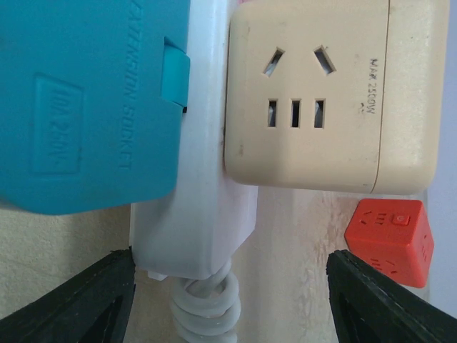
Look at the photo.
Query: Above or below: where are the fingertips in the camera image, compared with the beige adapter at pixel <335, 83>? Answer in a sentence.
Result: In the camera image, the fingertips are below the beige adapter at pixel <335, 83>.
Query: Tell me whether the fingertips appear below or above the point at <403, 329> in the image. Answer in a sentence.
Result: The fingertips appear above the point at <403, 329> in the image.
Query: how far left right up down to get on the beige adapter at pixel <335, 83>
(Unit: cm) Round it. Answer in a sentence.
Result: Move 3 centimeters to the right and 6 centimeters up.
